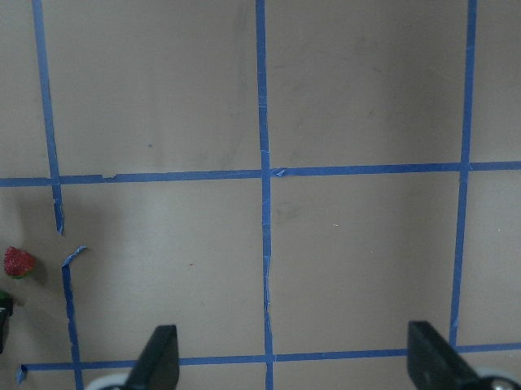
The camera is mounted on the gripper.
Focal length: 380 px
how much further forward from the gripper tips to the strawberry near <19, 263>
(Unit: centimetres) 25.6 centimetres or so.
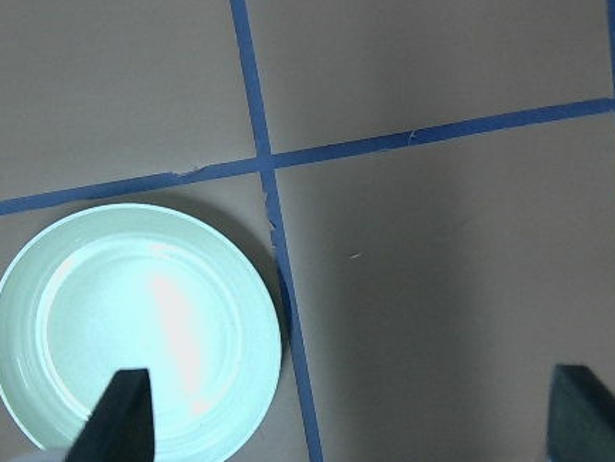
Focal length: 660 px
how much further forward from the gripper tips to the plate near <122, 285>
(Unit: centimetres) 28.9 centimetres or so.
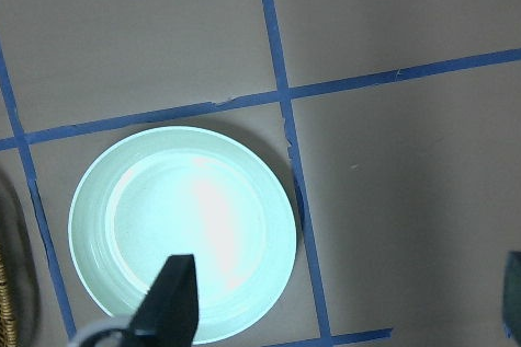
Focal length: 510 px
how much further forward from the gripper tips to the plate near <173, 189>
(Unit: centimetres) 28.7 centimetres or so.
